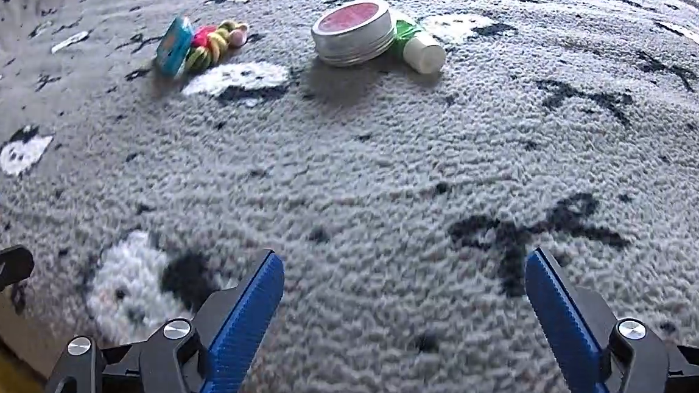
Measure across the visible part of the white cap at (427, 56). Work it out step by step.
Physical size ≈ 3.2 cm
Edge pixels: (409, 40), (440, 68)
Size in the image = √((440 − 409)² + (68 − 40)²) = 42 px
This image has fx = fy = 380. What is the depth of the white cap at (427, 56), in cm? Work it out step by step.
Distance = focal length × physical size / size in the image = 380 × 3.2 / 42 = 29.0 cm
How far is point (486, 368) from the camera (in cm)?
12.3
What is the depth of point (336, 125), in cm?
23.2
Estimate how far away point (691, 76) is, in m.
0.309
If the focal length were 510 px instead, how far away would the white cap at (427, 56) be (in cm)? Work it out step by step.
Distance = focal length × physical size / size in the image = 510 × 3.2 / 42 = 38.9 cm
